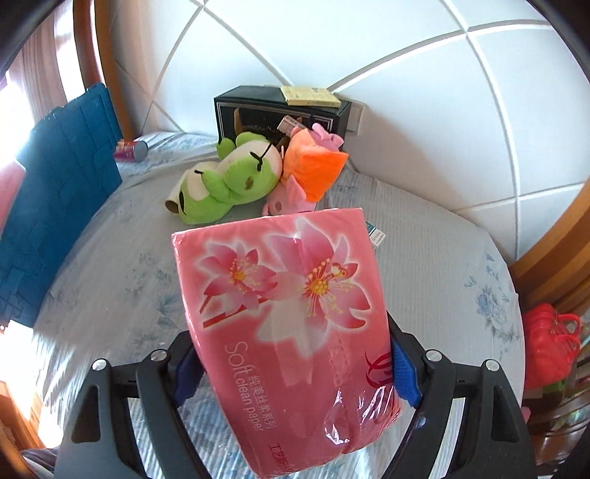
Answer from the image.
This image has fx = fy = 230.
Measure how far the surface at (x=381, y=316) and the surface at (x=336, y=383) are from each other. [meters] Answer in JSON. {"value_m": 0.03}
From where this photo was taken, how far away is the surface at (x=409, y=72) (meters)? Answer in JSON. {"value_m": 0.31}
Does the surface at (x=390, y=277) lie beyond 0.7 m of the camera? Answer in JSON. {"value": false}
